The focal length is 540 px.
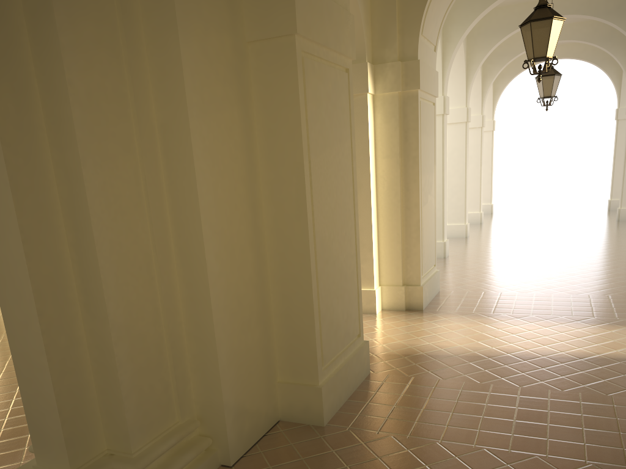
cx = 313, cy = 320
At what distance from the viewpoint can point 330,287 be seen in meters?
5.44

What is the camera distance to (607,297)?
9.32 m

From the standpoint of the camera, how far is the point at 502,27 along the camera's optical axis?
15478 mm

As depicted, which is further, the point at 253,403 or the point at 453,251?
the point at 453,251

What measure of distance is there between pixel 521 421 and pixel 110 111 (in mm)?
4442

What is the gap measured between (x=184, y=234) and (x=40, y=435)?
182 centimetres

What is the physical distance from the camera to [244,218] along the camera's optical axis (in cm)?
471

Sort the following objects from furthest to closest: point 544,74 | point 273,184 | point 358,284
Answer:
point 544,74, point 358,284, point 273,184

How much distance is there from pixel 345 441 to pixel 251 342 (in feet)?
4.23

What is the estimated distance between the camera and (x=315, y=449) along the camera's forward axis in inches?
194

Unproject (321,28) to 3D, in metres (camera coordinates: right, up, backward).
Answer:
(0.08, 2.64, -4.85)

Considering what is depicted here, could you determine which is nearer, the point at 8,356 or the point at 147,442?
the point at 147,442

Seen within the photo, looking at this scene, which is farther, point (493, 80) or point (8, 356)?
point (493, 80)

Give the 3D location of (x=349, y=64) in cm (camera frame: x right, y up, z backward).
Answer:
(38, 268, -561)

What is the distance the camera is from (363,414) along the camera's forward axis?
556 centimetres

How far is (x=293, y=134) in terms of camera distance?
185 inches

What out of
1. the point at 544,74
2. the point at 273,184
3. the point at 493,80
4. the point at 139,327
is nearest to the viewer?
the point at 139,327

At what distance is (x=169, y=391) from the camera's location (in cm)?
442

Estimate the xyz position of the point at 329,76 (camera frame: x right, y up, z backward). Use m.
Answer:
(0.16, 2.35, -5.16)

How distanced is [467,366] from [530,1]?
13.4 metres

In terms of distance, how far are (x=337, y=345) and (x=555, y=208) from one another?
22.4 metres

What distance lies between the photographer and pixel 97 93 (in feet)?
11.7

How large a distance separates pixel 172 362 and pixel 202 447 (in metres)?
0.79
